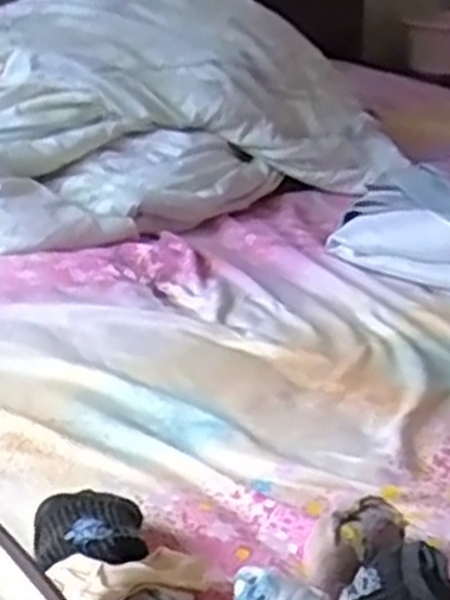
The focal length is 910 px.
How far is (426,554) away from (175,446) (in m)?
0.230

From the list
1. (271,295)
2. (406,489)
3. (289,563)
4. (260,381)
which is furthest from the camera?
(271,295)

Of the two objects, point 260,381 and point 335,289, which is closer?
point 260,381

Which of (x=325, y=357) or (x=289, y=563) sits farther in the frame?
(x=325, y=357)

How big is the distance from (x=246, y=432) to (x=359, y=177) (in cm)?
74.7

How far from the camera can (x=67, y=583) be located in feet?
1.530

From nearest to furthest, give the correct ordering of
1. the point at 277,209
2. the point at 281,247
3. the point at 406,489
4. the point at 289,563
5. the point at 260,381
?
the point at 289,563 → the point at 406,489 → the point at 260,381 → the point at 281,247 → the point at 277,209

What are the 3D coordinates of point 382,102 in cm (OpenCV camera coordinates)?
(36.7, -45.8, 221.4)

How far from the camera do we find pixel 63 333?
881 mm

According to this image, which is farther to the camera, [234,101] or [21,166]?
[234,101]

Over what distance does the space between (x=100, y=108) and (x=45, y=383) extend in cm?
61.3

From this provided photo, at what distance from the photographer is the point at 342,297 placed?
3.309 feet

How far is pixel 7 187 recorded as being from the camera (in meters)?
1.115

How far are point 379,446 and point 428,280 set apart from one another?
1.261ft

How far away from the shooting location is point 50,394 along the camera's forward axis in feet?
2.508

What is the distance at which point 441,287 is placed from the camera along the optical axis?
3.438 ft

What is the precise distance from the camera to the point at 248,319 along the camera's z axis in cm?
94.1

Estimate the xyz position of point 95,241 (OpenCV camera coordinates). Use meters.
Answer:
(-0.156, -0.070, 1.099)

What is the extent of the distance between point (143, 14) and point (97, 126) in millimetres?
236

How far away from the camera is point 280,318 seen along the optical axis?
94.6cm

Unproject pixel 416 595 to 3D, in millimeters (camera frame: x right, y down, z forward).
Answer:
(104, 161, 488)

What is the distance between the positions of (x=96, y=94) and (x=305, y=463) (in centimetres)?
75.8

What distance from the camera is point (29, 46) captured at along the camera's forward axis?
130.0cm
